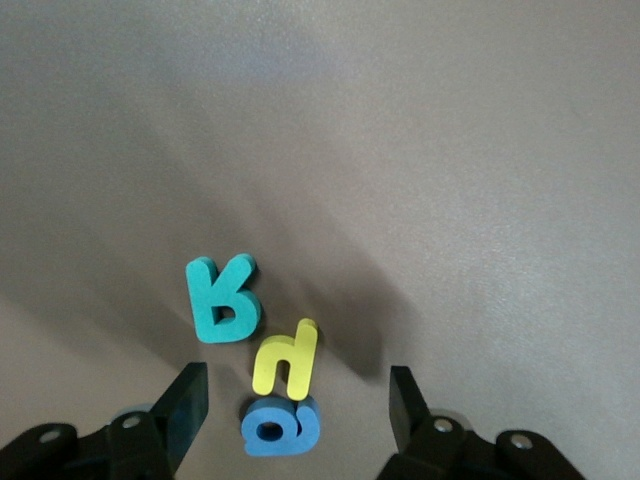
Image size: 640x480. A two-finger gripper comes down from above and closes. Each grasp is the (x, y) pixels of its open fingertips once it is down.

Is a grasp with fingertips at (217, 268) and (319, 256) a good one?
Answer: No

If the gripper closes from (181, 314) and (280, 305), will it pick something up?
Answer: Yes

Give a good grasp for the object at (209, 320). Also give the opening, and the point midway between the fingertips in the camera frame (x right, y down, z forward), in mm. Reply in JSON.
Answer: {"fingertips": [[169, 301], [286, 289]], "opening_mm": 48, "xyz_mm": [-38, 20, 154]}

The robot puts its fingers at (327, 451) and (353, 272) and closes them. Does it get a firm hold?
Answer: No

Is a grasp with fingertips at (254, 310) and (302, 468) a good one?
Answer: No

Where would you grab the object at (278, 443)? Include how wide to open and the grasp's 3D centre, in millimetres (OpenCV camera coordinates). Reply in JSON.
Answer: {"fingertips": [[197, 355], [361, 456]], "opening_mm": 83, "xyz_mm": [-18, 69, 164]}

